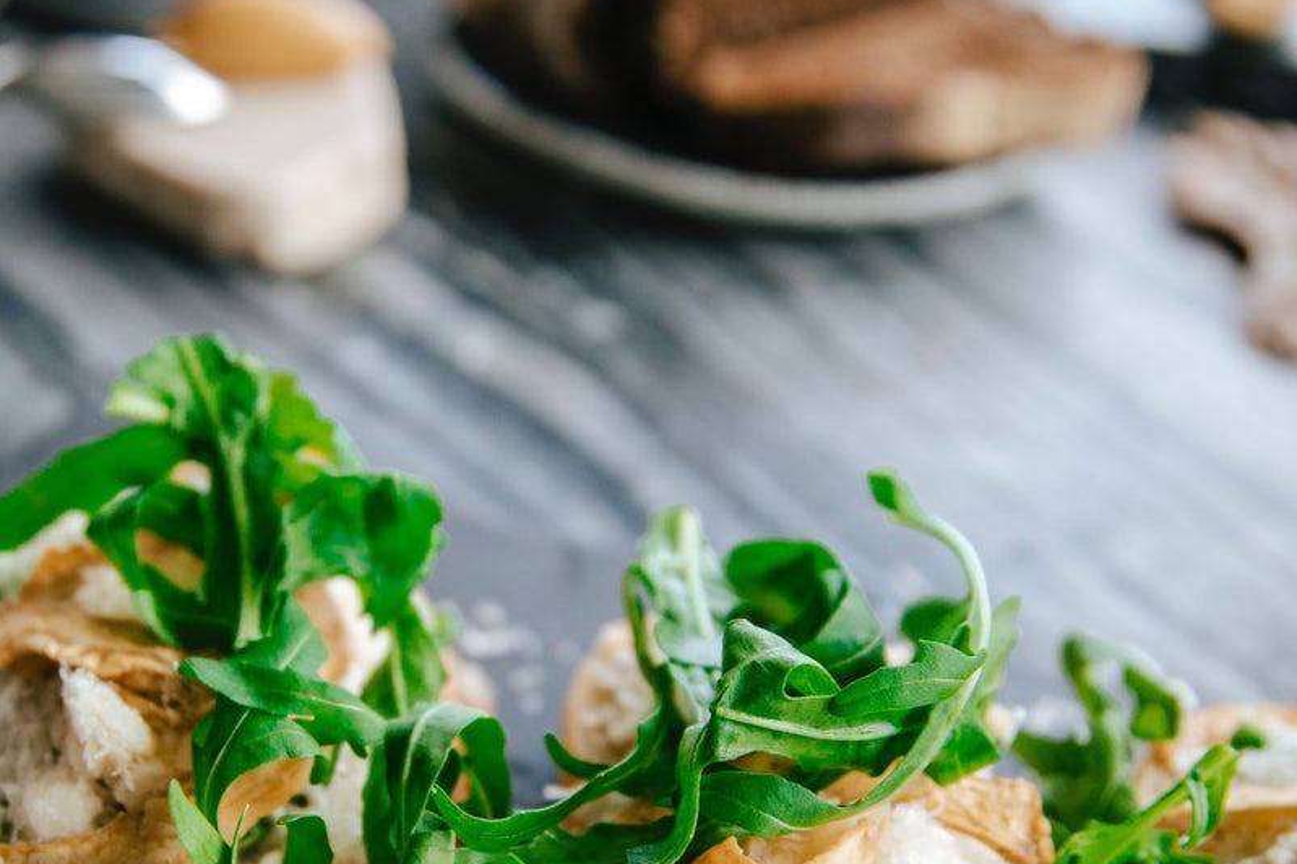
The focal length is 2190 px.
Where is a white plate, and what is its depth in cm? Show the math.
Location: (721, 182)
Edge pixels: (442, 91), (1025, 192)
Size in the image = sqrt((1025 - 442)**2 + (192 - 91)**2) = 592 px
Real size ~ 14.8 cm
Depth = focal length * real size / size in the image = 2190 * 14.8 / 592 = 54.8 cm
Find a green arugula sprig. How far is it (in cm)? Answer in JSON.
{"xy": [742, 702], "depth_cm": 30.2}
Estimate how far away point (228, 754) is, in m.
0.307
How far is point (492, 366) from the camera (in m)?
0.501
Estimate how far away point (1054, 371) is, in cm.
52.6
